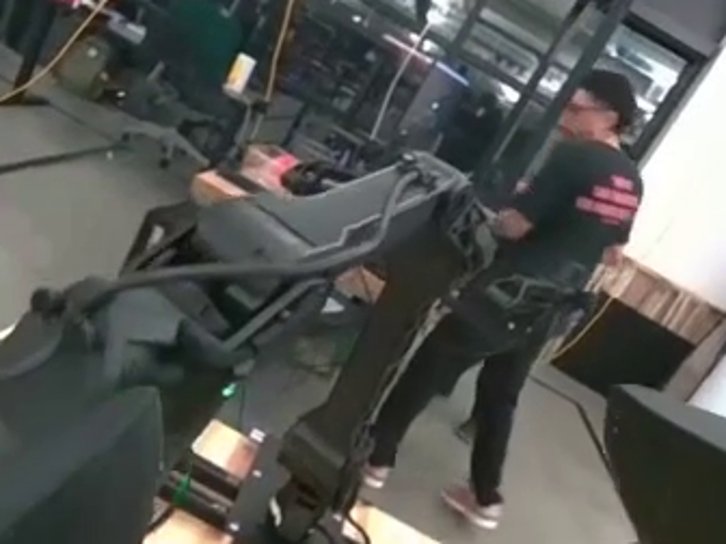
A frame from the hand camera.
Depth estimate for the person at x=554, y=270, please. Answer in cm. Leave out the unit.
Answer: 199.7
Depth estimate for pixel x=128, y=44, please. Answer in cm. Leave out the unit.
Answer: 413.9
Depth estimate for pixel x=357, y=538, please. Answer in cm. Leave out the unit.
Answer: 79.8
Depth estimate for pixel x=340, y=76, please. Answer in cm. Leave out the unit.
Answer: 411.1
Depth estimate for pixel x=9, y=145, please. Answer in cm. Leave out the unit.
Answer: 361.8
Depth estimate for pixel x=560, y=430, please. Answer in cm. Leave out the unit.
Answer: 404.3
